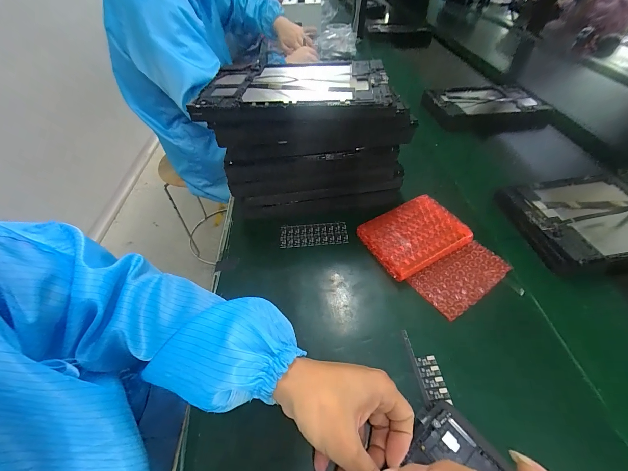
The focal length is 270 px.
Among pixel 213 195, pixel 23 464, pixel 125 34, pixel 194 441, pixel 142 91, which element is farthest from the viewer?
pixel 213 195

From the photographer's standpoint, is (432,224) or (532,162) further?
(532,162)

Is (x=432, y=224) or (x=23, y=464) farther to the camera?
(x=432, y=224)

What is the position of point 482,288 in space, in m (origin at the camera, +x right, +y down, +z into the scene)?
(0.201, 0.064, 0.322)

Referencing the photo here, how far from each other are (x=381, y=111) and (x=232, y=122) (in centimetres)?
17.1

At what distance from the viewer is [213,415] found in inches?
10.10

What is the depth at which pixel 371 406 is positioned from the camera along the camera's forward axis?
207 millimetres

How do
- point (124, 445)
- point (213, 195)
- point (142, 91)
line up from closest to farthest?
point (124, 445), point (142, 91), point (213, 195)

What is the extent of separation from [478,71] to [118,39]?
1.332 meters

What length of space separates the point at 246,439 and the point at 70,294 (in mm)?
198

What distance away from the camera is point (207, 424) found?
253mm

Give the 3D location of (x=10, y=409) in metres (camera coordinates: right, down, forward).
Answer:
(-0.194, 0.111, 0.172)

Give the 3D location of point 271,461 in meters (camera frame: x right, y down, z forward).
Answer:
(-0.037, 0.200, 0.238)

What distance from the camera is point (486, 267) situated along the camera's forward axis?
1.124 ft

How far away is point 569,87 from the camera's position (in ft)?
3.861

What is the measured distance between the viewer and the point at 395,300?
32.3cm

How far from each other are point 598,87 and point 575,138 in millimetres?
926

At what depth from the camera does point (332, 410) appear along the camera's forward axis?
19.1 cm

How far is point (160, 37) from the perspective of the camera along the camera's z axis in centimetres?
55.0

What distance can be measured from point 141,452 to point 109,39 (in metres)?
0.789

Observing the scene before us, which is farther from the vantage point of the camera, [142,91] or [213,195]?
[213,195]

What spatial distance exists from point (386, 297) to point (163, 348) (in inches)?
9.36

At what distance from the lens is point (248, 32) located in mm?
885
